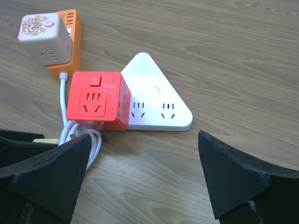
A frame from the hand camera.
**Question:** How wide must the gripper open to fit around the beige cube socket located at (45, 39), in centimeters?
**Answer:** 7.4 centimeters

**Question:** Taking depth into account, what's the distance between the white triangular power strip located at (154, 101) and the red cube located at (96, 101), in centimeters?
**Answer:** 8.6 centimeters

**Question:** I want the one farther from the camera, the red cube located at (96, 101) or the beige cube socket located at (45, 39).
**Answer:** The beige cube socket

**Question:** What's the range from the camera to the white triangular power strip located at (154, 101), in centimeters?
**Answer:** 25.8 centimeters

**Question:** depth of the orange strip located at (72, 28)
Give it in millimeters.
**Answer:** 355 millimeters

